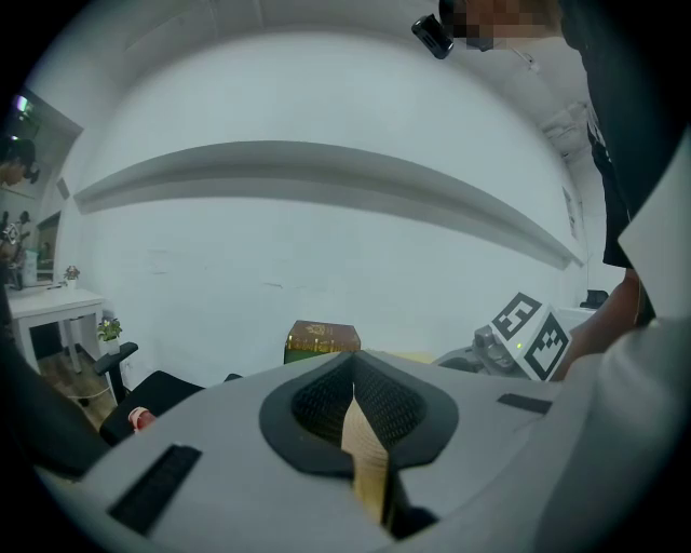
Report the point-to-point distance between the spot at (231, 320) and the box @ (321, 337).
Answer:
About 0.388 m.
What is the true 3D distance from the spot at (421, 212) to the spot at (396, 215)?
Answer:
About 0.133 m.
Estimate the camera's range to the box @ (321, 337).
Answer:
About 0.467 m.
